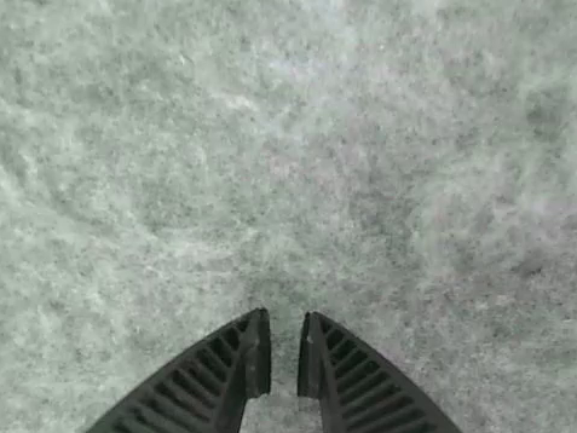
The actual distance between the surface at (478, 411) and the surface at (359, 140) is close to 7.3 cm.
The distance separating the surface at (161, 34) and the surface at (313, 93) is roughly 3.7 cm.
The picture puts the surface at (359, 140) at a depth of 13.0 cm.
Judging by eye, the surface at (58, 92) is 12.3 cm from the camera.
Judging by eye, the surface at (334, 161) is 12.9 cm from the camera.
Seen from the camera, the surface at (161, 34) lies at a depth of 12.5 cm.
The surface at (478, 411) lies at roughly 13.4 cm from the camera.
